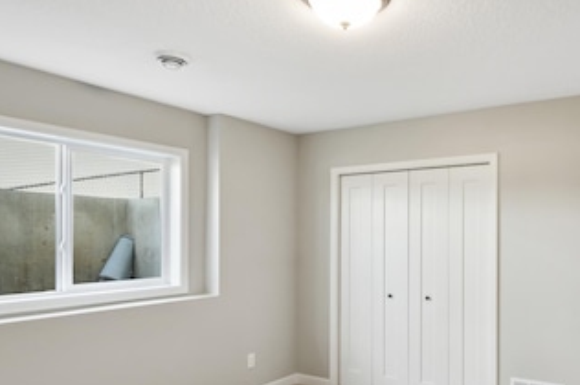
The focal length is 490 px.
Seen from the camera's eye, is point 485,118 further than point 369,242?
No

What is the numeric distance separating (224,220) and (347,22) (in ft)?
8.32

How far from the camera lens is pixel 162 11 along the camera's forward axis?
8.22ft

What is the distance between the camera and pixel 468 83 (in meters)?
3.17

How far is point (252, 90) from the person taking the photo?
12.0 feet

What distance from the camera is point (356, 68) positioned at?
3064mm

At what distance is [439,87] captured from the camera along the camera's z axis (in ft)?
10.8

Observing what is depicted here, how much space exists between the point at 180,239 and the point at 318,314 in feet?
4.80

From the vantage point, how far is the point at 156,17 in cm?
257

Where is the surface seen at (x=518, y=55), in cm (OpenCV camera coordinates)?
(129, -78, 263)

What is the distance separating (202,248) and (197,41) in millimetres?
2006

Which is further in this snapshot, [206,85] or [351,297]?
[351,297]

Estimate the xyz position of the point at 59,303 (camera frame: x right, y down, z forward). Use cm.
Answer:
(-140, 73, 354)

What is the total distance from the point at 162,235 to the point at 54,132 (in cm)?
109

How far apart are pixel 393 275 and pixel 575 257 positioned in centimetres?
157

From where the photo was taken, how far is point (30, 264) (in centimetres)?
356

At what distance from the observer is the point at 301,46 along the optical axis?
2783mm

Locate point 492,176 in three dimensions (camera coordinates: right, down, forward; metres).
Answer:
(1.59, -0.13, 3.62)

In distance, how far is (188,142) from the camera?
4.33 m

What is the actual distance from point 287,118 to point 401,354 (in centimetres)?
228

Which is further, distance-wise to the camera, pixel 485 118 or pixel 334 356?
pixel 334 356
